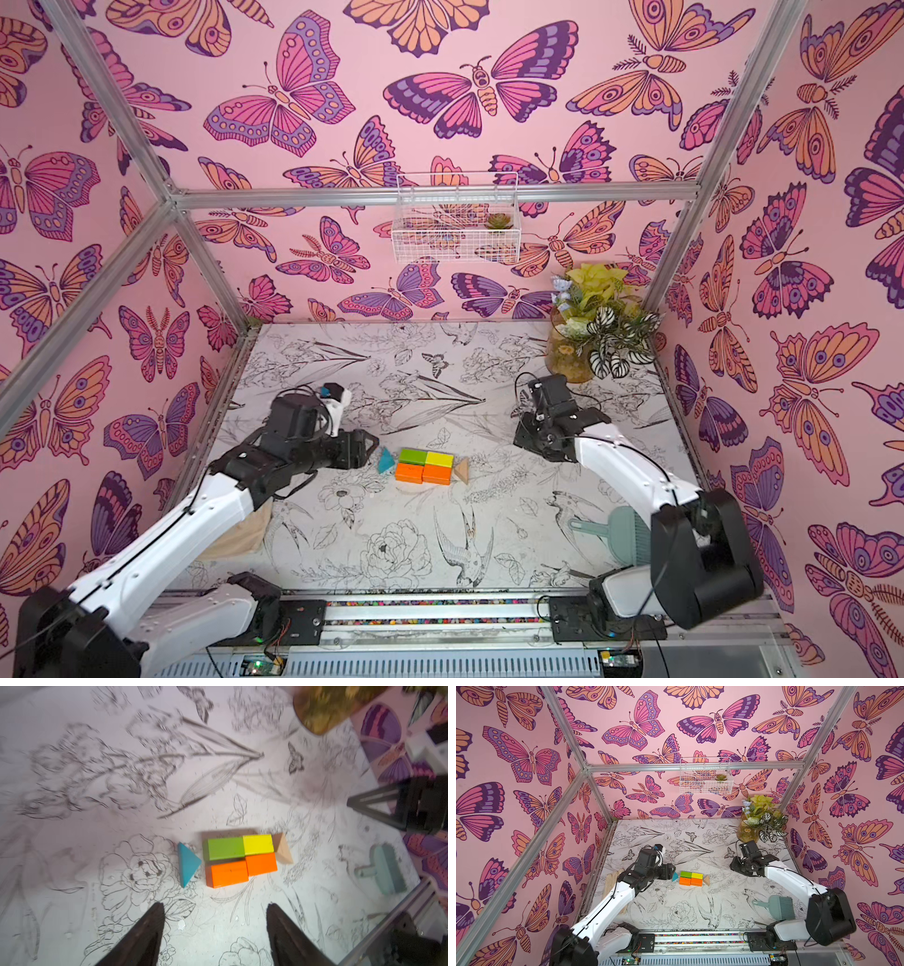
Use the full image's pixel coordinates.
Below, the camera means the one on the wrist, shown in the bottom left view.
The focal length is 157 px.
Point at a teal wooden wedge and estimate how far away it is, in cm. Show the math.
Pixel: (188, 864)
Endpoints: (179, 865), (201, 863)
Span in pixels = √((201 - 179)² + (865 - 863)²) = 22 px
Real span ≈ 3.1 cm
Distance = focal length × real span / span in pixels = 157 × 3.1 / 22 = 22.1 cm
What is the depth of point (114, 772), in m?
0.235
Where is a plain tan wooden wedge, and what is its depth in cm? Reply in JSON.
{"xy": [283, 849], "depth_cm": 28.1}
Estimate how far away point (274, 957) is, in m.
0.086
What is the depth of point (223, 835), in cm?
27.7
